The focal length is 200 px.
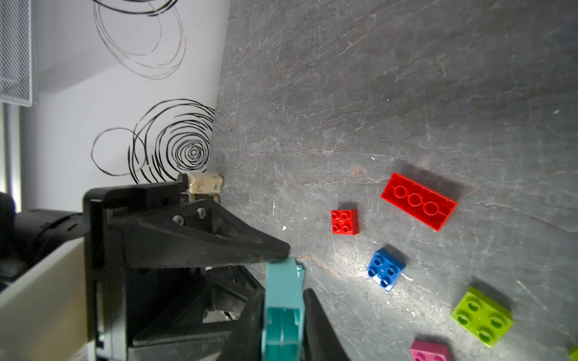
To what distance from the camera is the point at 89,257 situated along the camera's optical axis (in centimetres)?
9.9

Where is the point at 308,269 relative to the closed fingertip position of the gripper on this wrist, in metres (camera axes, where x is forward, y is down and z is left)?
(0.246, 0.091, -0.042)

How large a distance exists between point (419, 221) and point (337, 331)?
196 millimetres

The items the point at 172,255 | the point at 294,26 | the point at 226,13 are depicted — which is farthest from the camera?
the point at 226,13

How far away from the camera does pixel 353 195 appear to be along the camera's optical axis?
28.8cm

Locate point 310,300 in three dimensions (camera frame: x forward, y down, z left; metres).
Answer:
(0.082, 0.046, -0.011)

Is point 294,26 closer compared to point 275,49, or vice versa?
point 294,26

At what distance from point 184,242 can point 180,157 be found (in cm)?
62.3

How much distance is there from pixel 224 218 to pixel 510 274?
0.839 feet

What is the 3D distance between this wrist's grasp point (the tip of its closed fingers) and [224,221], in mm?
62

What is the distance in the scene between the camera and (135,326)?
0.10m

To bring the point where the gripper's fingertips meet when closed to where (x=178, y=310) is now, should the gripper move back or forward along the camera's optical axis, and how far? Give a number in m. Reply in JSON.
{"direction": "forward", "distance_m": 0.026}

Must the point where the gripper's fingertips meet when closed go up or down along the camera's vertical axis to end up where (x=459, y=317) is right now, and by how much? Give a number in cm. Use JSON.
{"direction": "down", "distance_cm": 7.1}

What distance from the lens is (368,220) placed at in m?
0.27

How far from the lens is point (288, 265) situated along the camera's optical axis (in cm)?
10.3

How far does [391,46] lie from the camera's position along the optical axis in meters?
0.26

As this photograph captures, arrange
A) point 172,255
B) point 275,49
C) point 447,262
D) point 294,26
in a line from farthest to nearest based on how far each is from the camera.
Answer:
point 275,49 > point 294,26 > point 447,262 > point 172,255

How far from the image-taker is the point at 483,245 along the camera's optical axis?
195mm

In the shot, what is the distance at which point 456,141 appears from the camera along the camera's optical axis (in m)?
0.21

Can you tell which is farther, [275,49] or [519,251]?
[275,49]

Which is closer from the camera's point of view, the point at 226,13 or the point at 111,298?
the point at 111,298

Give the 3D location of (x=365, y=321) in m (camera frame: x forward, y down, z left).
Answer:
(0.272, 0.179, -0.111)

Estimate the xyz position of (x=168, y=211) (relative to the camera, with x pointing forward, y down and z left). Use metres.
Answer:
(0.115, 0.017, 0.066)

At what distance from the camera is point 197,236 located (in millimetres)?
99

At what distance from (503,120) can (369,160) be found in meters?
0.13

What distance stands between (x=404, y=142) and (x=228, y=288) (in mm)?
241

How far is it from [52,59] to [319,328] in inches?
26.45
